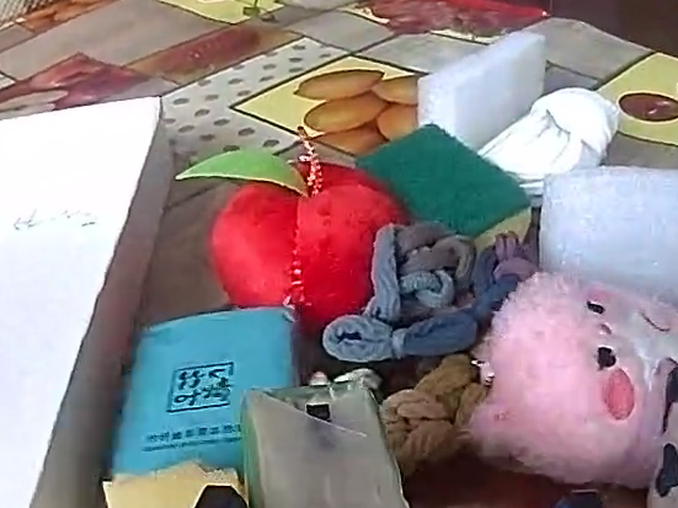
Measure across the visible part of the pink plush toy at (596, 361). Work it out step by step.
Real span ≈ 5.2 cm
Opposite edges: (558, 478), (620, 292)
Span in the image = √((620 - 558)² + (478 - 292)²) = 196 px
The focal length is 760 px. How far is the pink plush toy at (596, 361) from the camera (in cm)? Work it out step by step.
Depth = focal length · real span / span in the image = 760 · 5.2 / 196 = 20.2 cm
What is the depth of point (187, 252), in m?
0.311
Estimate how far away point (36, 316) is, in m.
0.274
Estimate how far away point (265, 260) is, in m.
0.238
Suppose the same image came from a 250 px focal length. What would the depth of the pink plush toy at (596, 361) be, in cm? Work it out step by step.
Depth = focal length · real span / span in the image = 250 · 5.2 / 196 = 6.6 cm
